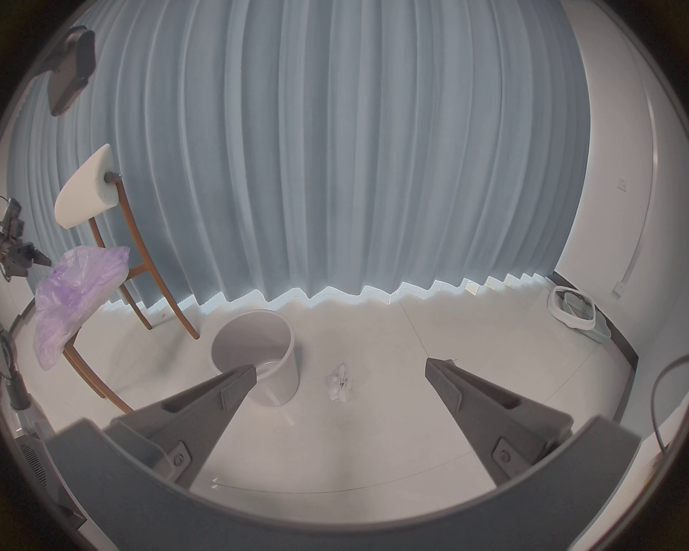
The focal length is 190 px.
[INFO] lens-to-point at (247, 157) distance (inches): 20.3
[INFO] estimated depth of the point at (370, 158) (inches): 22.9
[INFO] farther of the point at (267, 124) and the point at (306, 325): point at (306, 325)
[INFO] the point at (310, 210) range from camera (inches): 26.1
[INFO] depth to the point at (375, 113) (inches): 19.7
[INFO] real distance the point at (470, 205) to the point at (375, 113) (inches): 22.0
